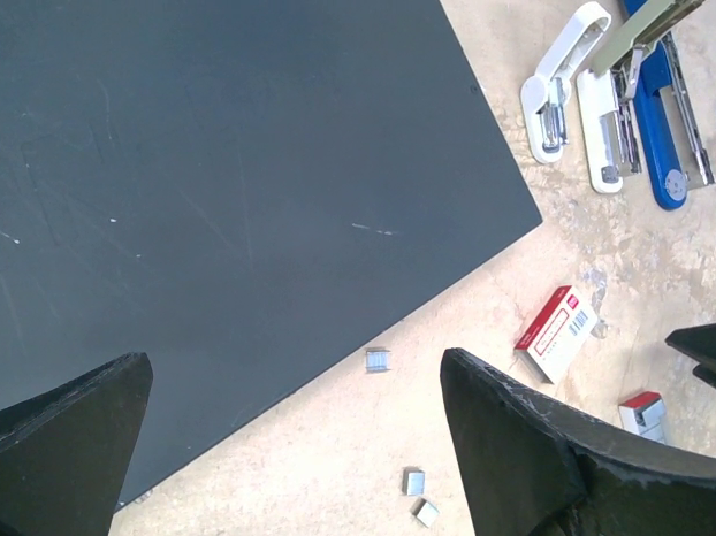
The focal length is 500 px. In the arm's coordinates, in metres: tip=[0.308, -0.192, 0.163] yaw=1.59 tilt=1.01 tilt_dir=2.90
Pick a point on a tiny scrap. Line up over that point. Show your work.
Tiny scrap: pixel (376, 357)
Going straight down, the gripper lands at: (225, 350)
Offset right in the image ~ 0.108 m
Offset up in the image ~ -0.006 m
Image right, in the arm's axes = (cos(yaw), sin(yaw)) = (cos(1.59), sin(1.59)) = (-0.019, 1.000)
Image up, in the arm's axes = (-sin(yaw), cos(yaw)) = (-1.000, -0.019)
Move = offset right * image right + offset up * image up = 0.108 * (-0.019, 1.000) + (-0.006) * (-1.000, -0.019) = (0.004, 0.108) m
New position = tip + move = (0.308, -0.192) + (0.004, 0.108) = (0.312, -0.084) m
Length of the move = sqrt(0.004**2 + 0.108**2) = 0.108 m
Lined up to begin with (within 0.02 m)? 0.108 >= 0.02, so no
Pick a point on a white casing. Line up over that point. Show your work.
White casing: pixel (596, 92)
Going straight down, the gripper lands at: (225, 350)
Offset right in the image ~ 0.302 m
Offset up in the image ~ 0.206 m
Image right, in the arm's axes = (cos(yaw), sin(yaw)) = (cos(1.59), sin(1.59)) = (-0.019, 1.000)
Image up, in the arm's axes = (-sin(yaw), cos(yaw)) = (-1.000, -0.019)
Move = offset right * image right + offset up * image up = 0.302 * (-0.019, 1.000) + 0.206 * (-1.000, -0.019) = (-0.212, 0.298) m
New position = tip + move = (0.308, -0.192) + (-0.212, 0.298) = (0.096, 0.106) m
Length of the move = sqrt((-0.212)**2 + 0.298**2) = 0.366 m
Lined up to begin with (within 0.02 m)? 0.366 >= 0.02, so no
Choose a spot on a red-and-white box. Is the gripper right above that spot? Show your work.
Red-and-white box: pixel (553, 339)
Going straight down, the gripper lands at: (225, 350)
Offset right in the image ~ 0.249 m
Offset up in the image ~ 0.005 m
Image right, in the arm's axes = (cos(yaw), sin(yaw)) = (cos(1.59), sin(1.59)) = (-0.019, 1.000)
Image up, in the arm's axes = (-sin(yaw), cos(yaw)) = (-1.000, -0.019)
Move = offset right * image right + offset up * image up = 0.249 * (-0.019, 1.000) + 0.005 * (-1.000, -0.019) = (-0.010, 0.249) m
New position = tip + move = (0.308, -0.192) + (-0.010, 0.249) = (0.298, 0.057) m
Length of the move = sqrt((-0.010)**2 + 0.249**2) = 0.249 m
Lined up (within 0.02 m)? 0.249 >= 0.02, so no
